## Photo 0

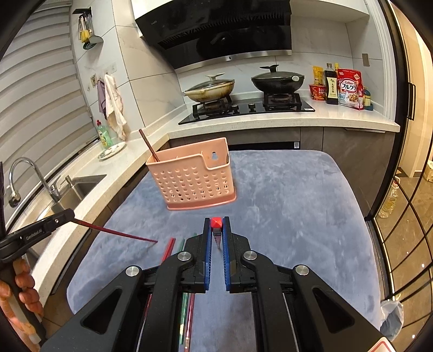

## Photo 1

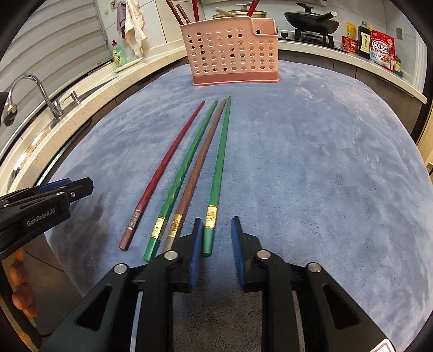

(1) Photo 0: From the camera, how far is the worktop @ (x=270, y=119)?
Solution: 689mm
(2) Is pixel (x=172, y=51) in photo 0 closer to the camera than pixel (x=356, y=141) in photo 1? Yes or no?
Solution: no
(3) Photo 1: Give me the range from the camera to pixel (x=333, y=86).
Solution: 270mm
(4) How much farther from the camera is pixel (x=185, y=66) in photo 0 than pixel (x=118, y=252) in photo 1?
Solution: 927mm
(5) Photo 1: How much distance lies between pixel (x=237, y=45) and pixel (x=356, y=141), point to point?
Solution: 259mm
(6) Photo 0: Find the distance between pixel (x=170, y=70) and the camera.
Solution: 1076mm
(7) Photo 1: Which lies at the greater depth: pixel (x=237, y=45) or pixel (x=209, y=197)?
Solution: pixel (x=237, y=45)
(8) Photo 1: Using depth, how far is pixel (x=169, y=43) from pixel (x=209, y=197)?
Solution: 930mm
